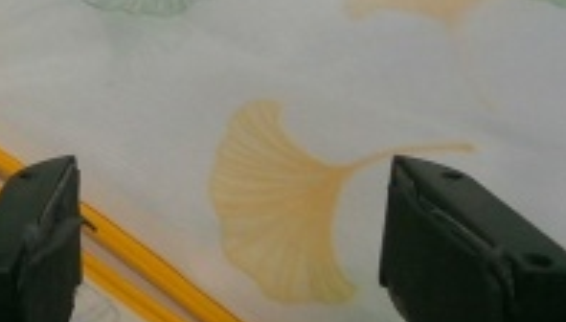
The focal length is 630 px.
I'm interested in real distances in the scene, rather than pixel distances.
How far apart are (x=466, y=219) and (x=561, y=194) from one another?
82 mm

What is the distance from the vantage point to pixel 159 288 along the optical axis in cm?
14.6

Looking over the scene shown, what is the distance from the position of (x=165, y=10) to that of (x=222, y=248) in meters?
0.083

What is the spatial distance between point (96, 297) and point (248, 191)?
0.150 feet

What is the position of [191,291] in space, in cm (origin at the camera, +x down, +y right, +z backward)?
(3.1, -2.2, -14.6)

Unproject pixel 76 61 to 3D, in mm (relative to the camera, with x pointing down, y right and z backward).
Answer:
(-30, -63, -184)

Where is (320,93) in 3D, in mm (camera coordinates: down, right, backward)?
(-18, 9, -173)

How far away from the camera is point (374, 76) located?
0.575 ft

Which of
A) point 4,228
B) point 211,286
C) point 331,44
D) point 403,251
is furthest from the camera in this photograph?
point 331,44

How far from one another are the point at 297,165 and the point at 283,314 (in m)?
0.039

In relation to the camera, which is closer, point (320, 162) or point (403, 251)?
point (403, 251)

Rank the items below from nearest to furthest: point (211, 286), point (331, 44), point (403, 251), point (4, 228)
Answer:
point (4, 228)
point (403, 251)
point (211, 286)
point (331, 44)

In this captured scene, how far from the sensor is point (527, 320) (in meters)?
0.073

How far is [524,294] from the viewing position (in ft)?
0.239

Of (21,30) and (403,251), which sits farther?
(21,30)

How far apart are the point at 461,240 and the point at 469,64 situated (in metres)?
0.102

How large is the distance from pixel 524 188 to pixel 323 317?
5.7 centimetres

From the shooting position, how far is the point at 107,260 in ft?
0.493

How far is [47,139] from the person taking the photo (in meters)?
0.170

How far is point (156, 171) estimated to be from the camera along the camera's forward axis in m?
0.163

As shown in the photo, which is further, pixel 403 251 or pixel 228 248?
pixel 228 248

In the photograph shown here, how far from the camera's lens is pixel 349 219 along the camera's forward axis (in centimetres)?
15.3

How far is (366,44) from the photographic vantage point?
0.593ft
